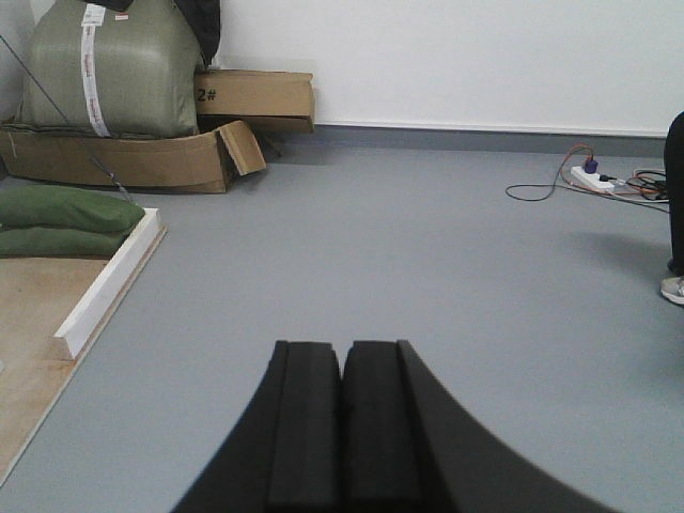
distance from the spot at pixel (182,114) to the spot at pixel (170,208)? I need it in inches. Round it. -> 14 in
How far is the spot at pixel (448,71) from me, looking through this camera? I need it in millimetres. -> 2404 mm
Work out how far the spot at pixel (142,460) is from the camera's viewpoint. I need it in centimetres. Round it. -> 111 cm
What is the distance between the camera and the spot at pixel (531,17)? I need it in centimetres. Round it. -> 225 cm
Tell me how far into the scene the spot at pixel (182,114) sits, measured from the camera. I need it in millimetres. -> 2002 mm
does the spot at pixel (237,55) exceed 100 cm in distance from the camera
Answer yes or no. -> yes
